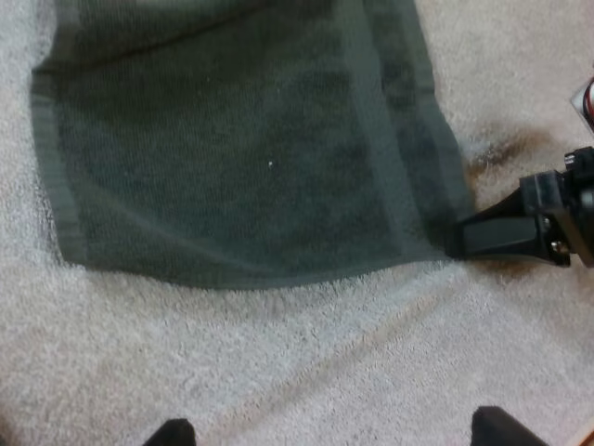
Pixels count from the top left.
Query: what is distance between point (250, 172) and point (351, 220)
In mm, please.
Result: Approximately 74 mm.
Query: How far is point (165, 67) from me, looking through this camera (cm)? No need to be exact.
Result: Roughly 36 cm.
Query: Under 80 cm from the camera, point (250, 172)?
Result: yep
